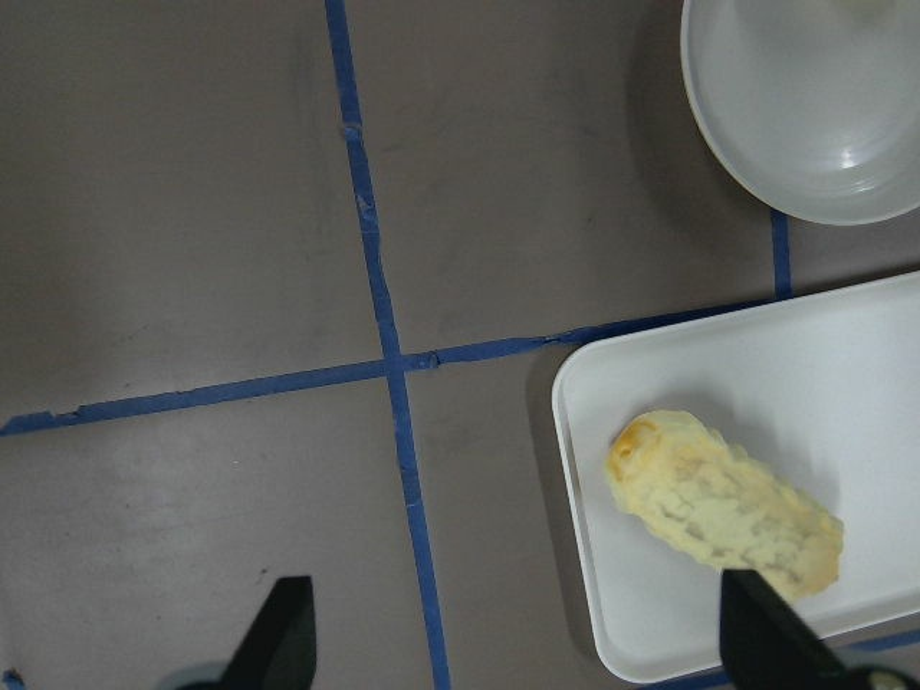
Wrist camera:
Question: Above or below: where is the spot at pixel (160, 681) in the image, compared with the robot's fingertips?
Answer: below

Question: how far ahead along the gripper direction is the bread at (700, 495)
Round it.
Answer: ~0.21 meters

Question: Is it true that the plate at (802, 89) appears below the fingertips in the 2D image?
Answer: no

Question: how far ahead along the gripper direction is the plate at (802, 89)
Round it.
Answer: ~0.24 meters

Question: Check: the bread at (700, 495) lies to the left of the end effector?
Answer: no

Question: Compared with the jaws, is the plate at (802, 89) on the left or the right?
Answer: right

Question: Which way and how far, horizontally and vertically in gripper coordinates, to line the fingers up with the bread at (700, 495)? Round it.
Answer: 0.12 meters to the right and 0.04 meters down

